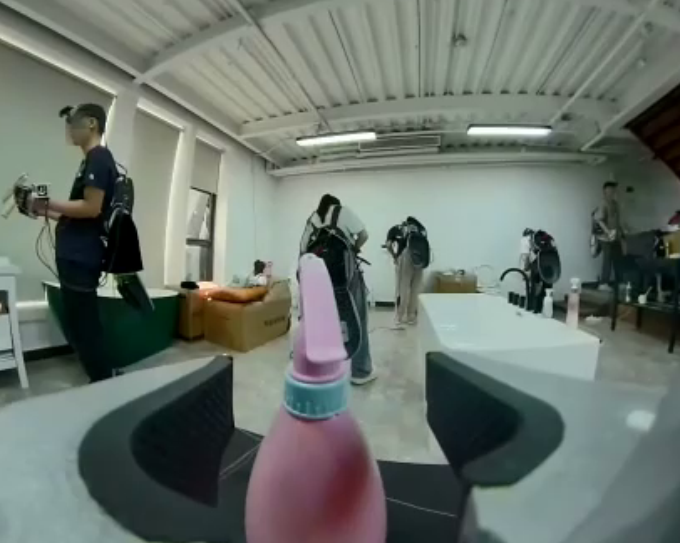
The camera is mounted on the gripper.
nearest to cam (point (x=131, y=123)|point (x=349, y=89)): point (x=131, y=123)
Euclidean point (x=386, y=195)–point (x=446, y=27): 9.4 ft
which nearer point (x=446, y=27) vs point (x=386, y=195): point (x=446, y=27)
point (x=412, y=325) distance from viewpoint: 10.8 ft
